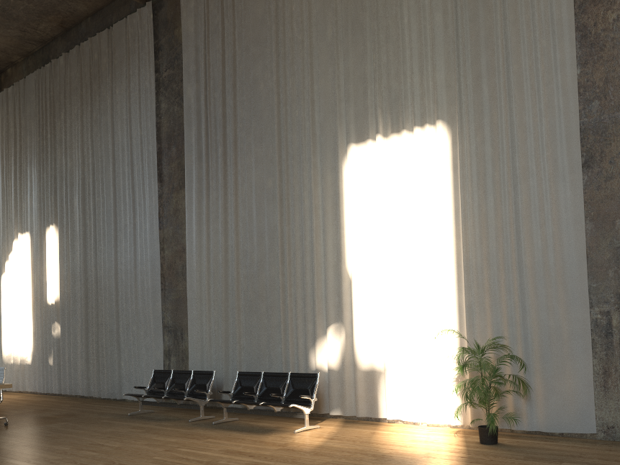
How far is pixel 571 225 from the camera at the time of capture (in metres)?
8.01

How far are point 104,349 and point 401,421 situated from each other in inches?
317

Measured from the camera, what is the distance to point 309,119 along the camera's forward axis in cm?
1097

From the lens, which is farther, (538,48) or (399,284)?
(399,284)

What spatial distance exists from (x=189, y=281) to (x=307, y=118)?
4107 mm

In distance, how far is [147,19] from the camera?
14.4 m

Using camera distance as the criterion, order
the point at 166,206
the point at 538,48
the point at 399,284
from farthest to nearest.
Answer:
the point at 166,206 > the point at 399,284 > the point at 538,48

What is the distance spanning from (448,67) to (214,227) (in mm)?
5323

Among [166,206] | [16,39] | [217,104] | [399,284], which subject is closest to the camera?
[399,284]

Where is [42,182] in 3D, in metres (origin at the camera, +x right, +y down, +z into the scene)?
(-7.04, -1.29, 16.96)

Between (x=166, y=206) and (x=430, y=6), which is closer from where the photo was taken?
(x=430, y=6)

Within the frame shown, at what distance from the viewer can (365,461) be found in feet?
22.3

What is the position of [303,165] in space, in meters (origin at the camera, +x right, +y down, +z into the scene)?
(-0.11, -1.12, 10.99)

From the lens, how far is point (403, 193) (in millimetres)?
9640

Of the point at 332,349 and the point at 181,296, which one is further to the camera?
the point at 181,296

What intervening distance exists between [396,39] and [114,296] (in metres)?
8.37

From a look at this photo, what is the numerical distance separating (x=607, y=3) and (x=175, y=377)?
29.3 ft

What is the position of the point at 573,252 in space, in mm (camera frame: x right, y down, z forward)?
(3300, 251, 7947)

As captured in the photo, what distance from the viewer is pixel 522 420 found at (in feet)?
26.5

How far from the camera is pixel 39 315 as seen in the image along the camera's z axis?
657 inches

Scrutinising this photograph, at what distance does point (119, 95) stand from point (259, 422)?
8.56 m

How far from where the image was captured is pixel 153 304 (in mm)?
13444

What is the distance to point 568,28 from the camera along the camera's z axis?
8360mm
